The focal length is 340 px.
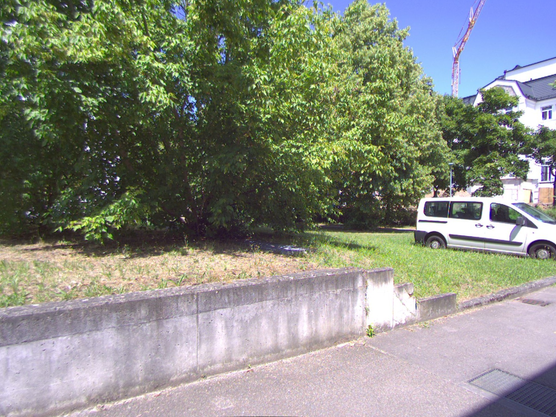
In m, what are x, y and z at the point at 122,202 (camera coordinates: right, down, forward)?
(-2.11, -0.08, 4.55)

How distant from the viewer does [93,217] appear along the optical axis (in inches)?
188

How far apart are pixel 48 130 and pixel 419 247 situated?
978cm

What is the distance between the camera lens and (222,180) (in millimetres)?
5732

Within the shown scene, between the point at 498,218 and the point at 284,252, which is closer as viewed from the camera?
the point at 284,252

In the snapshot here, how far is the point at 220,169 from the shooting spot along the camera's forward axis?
16.7ft

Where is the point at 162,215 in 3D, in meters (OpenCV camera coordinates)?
(-2.24, 0.13, 6.52)

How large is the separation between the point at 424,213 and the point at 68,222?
1110cm

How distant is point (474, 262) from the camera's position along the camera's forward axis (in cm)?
827

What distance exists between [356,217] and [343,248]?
1425cm

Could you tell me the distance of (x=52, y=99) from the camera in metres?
4.29

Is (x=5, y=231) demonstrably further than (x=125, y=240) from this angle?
Yes

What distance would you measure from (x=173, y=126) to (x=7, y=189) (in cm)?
309

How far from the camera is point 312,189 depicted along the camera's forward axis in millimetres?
7794

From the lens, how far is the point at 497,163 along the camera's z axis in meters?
24.2

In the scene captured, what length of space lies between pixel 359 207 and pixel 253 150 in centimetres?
1528

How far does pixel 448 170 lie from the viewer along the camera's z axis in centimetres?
2489

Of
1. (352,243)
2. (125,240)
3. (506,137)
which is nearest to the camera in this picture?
(125,240)

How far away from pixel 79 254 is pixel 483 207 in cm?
1125

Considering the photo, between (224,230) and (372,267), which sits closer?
(372,267)

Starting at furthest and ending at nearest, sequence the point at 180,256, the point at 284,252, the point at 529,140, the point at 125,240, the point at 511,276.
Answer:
the point at 529,140
the point at 511,276
the point at 125,240
the point at 284,252
the point at 180,256

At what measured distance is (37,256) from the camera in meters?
4.51

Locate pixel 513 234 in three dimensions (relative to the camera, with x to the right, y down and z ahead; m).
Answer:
(6.94, 0.73, 10.36)
